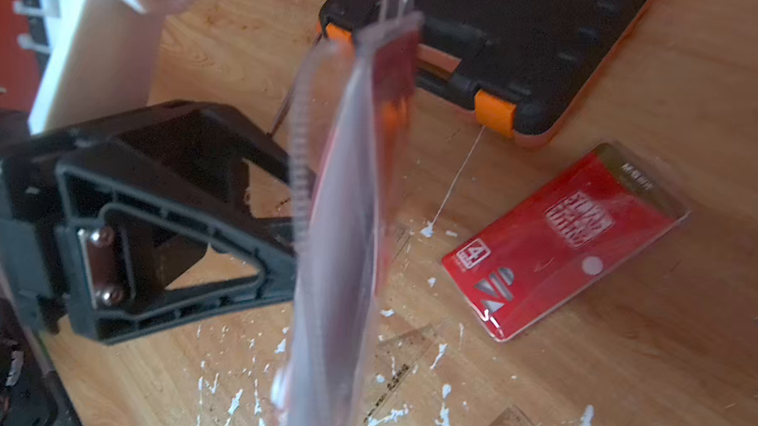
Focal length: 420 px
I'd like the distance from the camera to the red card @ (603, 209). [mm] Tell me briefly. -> From where the picture was taken, the red card @ (603, 209) is about 322 mm away.
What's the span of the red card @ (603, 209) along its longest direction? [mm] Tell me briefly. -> End to end, the red card @ (603, 209) spans about 164 mm.
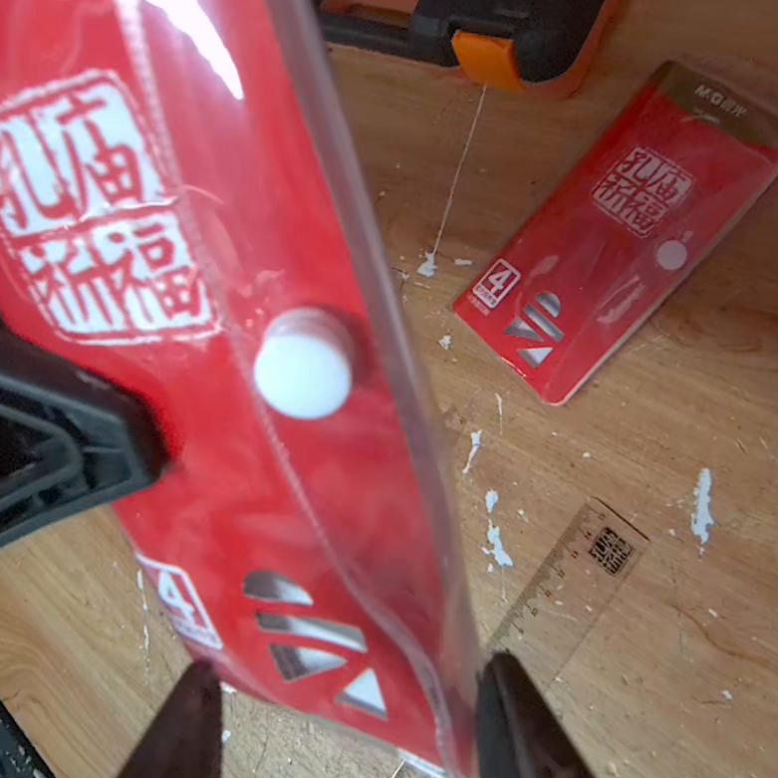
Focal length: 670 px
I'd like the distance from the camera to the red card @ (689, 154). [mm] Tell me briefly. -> From where the picture was taken, the red card @ (689, 154) is about 322 mm away.
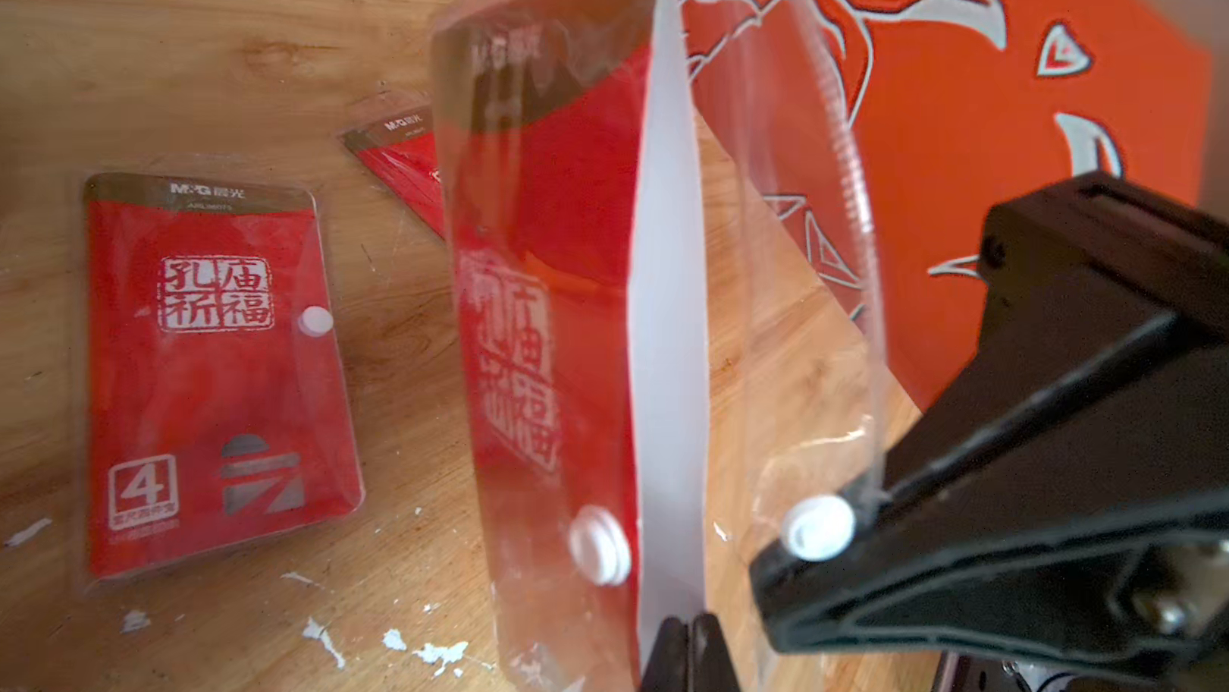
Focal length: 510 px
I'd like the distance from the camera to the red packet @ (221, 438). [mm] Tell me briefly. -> From where the picture was taken, the red packet @ (221, 438) is about 199 mm away.
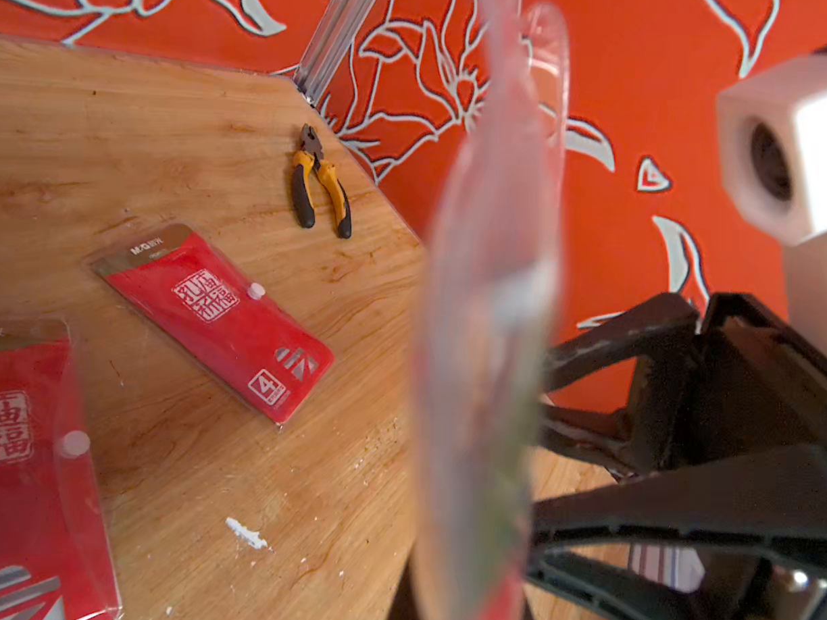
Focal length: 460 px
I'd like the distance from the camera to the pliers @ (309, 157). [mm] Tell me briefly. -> From where the picture was taken, the pliers @ (309, 157) is about 516 mm away.
